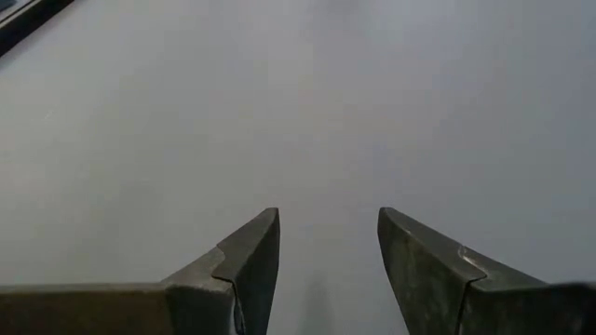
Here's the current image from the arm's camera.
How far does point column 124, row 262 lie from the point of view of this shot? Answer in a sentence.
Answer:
The depth is 15.6 cm.
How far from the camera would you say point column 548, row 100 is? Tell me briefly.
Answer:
21.2 cm or so.
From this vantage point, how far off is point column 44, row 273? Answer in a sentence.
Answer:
The depth is 15.5 cm.
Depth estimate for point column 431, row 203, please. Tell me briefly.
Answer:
About 16.6 cm.
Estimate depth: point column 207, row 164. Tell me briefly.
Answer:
Depth: 19.8 cm.
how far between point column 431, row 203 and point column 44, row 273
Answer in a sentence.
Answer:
It comes to 20.9 cm.
